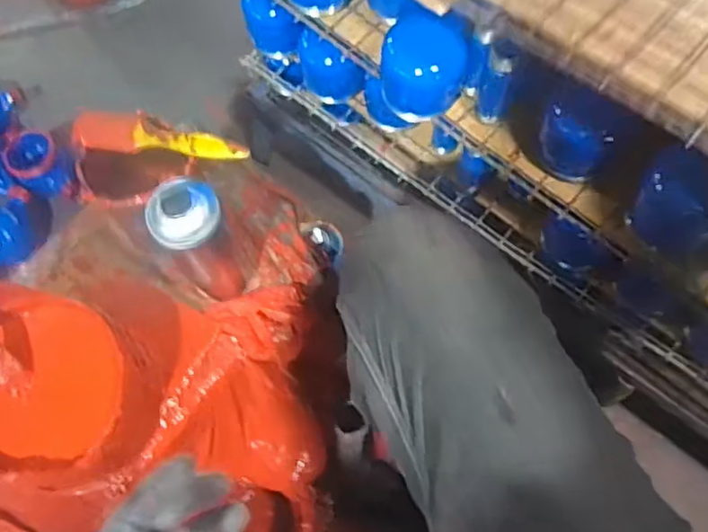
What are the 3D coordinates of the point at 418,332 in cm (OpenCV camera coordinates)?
(4.6, 4.7, 44.7)

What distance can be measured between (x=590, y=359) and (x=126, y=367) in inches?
23.12

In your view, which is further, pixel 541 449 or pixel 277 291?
pixel 277 291

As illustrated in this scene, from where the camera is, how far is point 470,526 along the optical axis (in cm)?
44.0

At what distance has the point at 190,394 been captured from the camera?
0.64 meters

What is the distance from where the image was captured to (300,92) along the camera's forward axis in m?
0.82

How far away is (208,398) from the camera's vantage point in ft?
2.15

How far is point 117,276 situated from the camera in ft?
2.25

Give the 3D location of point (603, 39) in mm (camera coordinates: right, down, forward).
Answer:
(190, -172, 474)

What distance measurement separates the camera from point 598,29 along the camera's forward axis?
1.581ft

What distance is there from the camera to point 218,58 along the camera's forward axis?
1.21 metres

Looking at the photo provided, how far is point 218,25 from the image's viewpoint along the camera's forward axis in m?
1.19

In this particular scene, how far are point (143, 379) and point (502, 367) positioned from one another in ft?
1.11

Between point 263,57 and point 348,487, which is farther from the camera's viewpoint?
point 348,487

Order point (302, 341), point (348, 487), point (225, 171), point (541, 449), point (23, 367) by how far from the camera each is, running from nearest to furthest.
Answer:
point (541, 449), point (23, 367), point (302, 341), point (225, 171), point (348, 487)

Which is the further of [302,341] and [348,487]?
[348,487]

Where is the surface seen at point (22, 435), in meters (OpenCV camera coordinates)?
(-0.297, 0.152, 0.559)

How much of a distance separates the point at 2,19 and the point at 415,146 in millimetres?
877

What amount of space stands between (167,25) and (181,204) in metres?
0.75

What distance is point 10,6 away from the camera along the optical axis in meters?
1.16

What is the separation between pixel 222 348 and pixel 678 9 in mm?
514

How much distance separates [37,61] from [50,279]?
669mm

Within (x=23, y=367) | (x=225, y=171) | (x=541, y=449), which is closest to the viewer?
(x=541, y=449)
